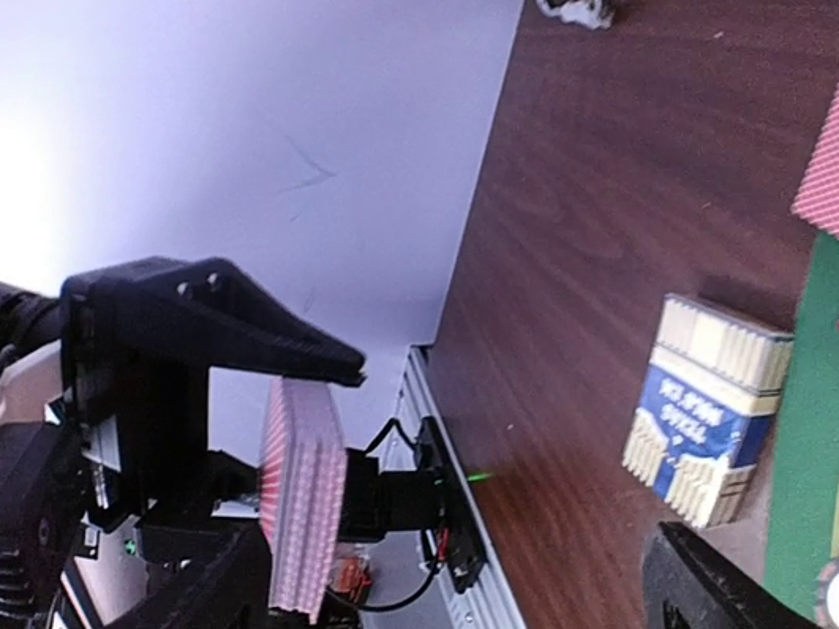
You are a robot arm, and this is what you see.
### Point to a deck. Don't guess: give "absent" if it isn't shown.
(300, 501)

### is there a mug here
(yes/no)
No

